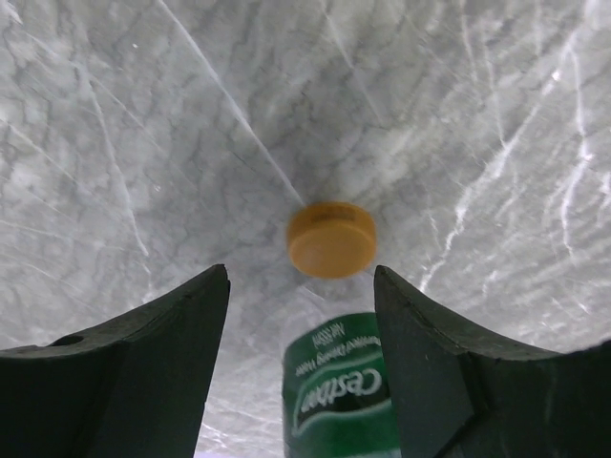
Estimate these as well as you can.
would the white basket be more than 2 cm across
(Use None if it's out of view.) None
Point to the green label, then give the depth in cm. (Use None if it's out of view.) 339,391, 14.3 cm
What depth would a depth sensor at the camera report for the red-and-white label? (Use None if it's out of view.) None
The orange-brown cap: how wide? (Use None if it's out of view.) Around 3.9 cm.
